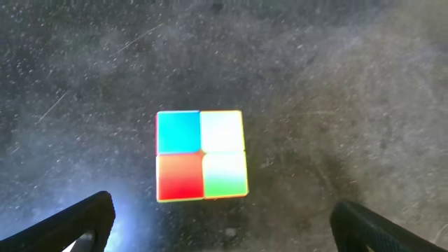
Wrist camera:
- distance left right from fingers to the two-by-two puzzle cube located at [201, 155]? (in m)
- 0.013 m to the left.
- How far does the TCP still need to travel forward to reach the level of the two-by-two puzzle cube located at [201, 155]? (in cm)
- Approximately 3.2 cm.
